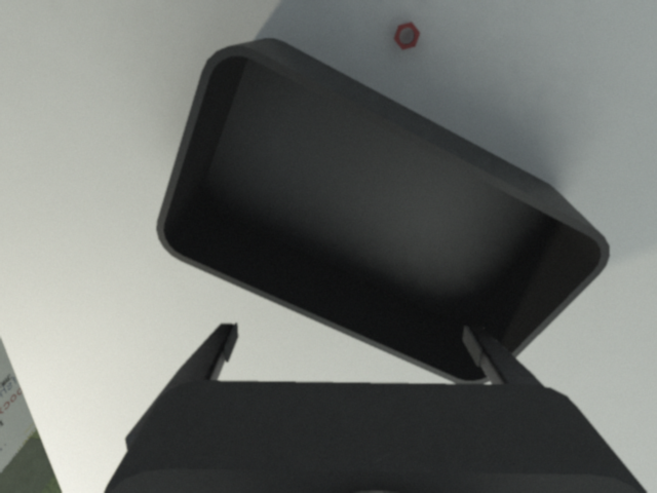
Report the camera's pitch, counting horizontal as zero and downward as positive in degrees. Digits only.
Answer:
61
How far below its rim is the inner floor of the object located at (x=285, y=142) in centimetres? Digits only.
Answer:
6.4
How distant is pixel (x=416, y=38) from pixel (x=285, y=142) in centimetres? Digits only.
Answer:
9.8
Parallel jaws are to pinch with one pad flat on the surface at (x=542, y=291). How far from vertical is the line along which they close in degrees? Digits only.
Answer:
90
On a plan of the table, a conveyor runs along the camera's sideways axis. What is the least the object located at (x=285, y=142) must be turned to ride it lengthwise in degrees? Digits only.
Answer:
26
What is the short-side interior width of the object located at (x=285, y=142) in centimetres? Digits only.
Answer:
11.8
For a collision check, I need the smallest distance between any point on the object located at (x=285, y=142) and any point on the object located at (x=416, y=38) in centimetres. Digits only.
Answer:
2.7
